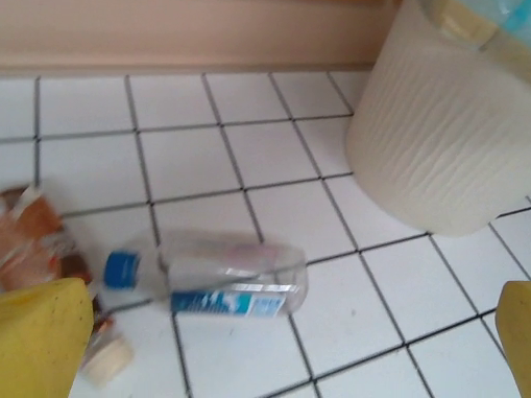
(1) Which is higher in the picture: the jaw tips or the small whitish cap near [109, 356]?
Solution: The jaw tips are higher in the picture.
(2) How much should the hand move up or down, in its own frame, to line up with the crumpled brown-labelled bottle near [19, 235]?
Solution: The gripper's vertical error to the crumpled brown-labelled bottle near [19, 235], expressed in its own frame, is 118 mm down.
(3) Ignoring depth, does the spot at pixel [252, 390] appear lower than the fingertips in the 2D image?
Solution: Yes.
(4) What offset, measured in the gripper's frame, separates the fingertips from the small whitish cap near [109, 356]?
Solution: Expressed in the hand's own frame, the displacement to the small whitish cap near [109, 356] is 129 mm left, 187 mm down and 124 mm forward.
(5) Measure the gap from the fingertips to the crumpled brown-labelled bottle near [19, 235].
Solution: The separation between the fingertips and the crumpled brown-labelled bottle near [19, 235] measures 289 mm.
